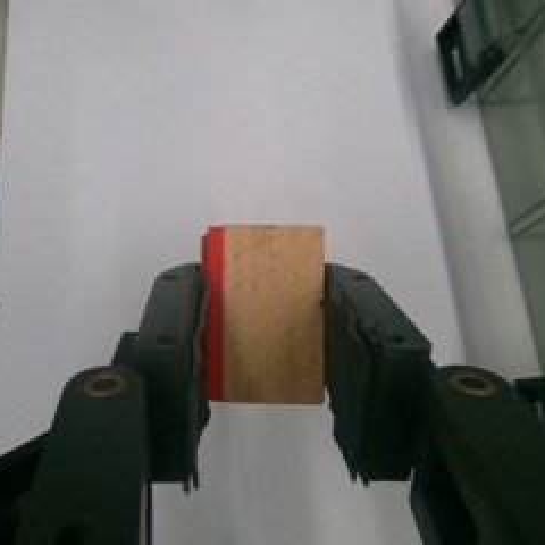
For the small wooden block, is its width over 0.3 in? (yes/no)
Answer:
yes
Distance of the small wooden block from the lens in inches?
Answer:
around 3.2 in
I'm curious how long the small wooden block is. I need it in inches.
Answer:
around 1.2 in
